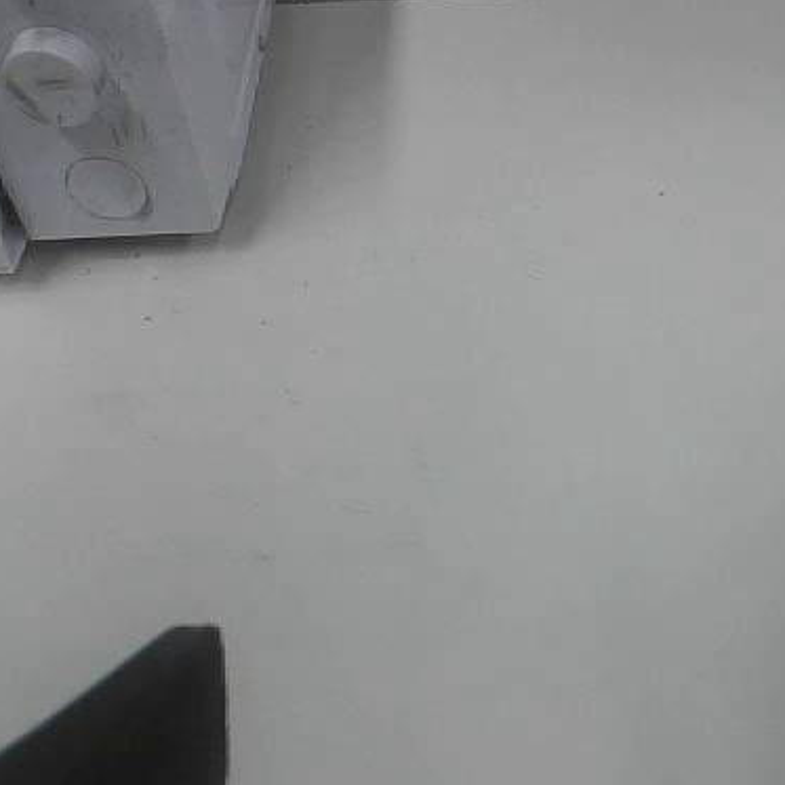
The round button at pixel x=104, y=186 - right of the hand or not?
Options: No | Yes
No
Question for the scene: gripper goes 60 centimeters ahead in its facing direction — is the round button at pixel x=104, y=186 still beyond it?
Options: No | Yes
No
